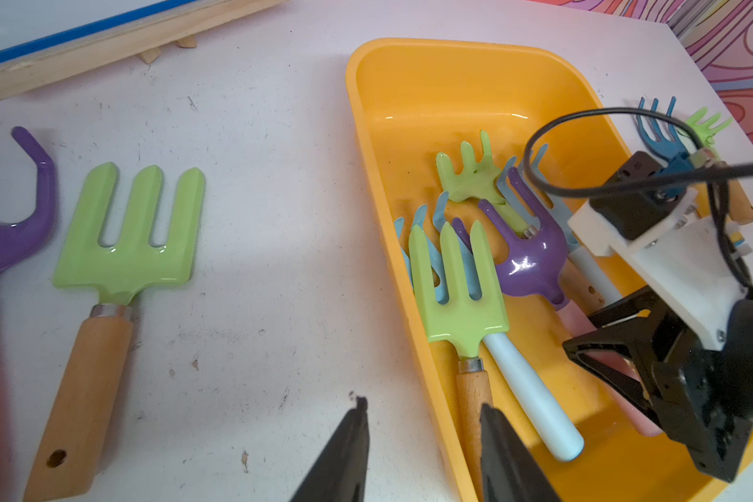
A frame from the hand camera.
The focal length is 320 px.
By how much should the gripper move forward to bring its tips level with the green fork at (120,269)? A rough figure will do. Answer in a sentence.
Along where the gripper points, the separation between its tips and the green fork at (120,269) is 4 in.
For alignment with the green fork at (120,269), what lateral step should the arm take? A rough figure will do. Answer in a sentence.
The left/right gap between the gripper fingers and the green fork at (120,269) measures 8 in left.
